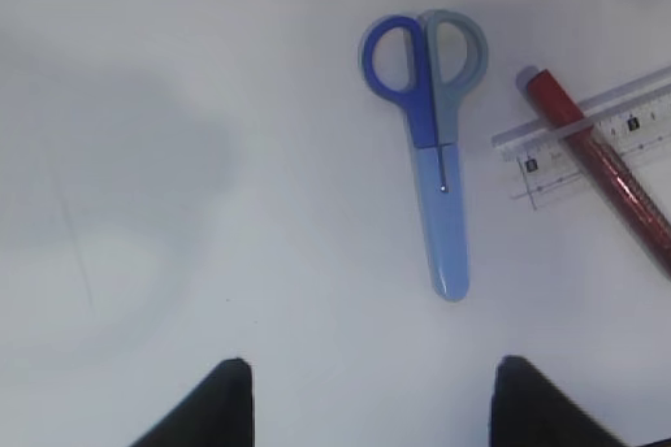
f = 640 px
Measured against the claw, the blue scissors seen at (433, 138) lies right.
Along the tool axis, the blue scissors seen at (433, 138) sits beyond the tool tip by 16.4 cm.
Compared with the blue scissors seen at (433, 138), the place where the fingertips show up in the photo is lower.
